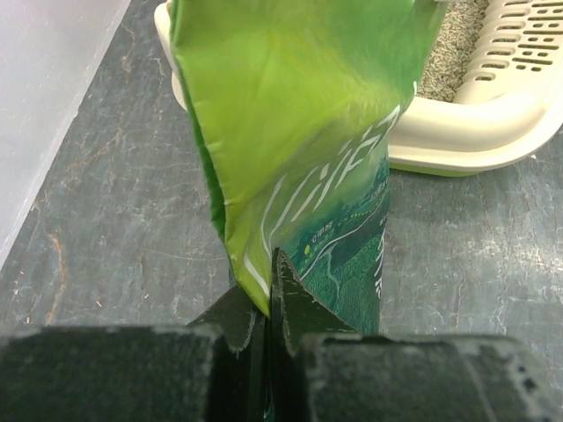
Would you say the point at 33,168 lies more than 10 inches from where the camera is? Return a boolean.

True

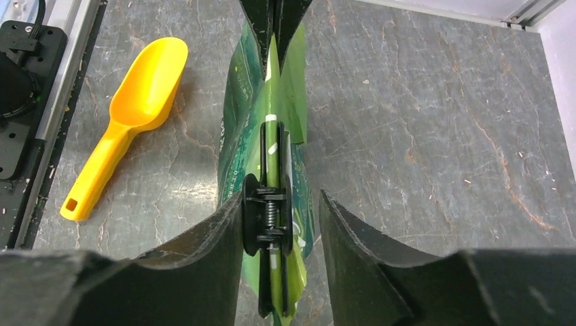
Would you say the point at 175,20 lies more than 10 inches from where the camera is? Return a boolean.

True

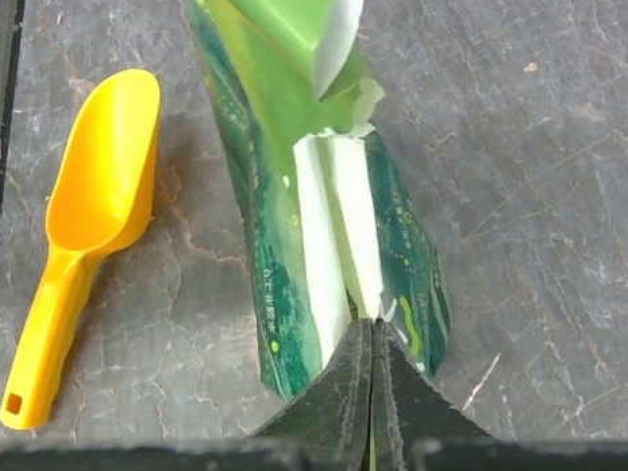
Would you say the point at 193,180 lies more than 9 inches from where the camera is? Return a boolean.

True

